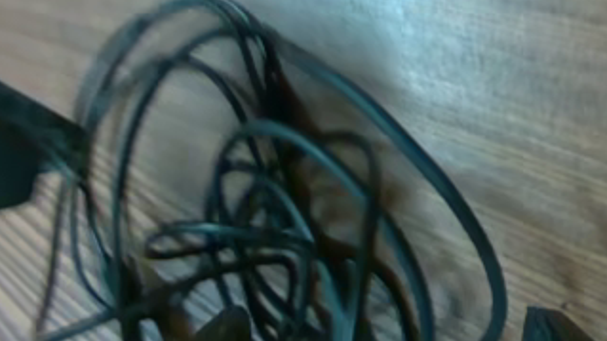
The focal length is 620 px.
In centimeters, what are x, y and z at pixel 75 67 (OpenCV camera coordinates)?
(-11.3, -5.3, 32.7)

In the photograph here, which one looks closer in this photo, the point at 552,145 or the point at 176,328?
the point at 552,145

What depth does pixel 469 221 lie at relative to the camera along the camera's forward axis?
0.637ft

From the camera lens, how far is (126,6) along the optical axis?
30.8 centimetres

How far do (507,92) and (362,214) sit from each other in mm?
65

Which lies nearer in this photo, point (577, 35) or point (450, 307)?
point (577, 35)

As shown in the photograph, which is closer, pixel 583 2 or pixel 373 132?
pixel 583 2

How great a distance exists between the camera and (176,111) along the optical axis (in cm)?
28.0

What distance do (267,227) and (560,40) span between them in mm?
126

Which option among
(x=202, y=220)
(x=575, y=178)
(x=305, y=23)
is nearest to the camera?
(x=575, y=178)

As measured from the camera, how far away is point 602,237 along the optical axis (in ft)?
0.560

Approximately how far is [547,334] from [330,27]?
6.64 inches

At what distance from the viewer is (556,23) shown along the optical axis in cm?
18.1

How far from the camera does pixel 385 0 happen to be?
0.220 m

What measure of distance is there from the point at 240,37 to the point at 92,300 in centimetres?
14.0

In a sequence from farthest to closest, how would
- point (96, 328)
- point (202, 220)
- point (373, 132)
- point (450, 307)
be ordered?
point (96, 328), point (202, 220), point (373, 132), point (450, 307)

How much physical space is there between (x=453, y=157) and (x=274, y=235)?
2.95 inches

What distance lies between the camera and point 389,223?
21.2cm

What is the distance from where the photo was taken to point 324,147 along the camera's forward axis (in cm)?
22.5

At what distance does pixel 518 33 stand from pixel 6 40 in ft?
0.970

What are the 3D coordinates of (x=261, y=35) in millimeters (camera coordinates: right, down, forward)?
(-16, -55, 253)

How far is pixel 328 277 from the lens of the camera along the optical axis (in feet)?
0.721

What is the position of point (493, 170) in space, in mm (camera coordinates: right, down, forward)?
(61, 0, 191)
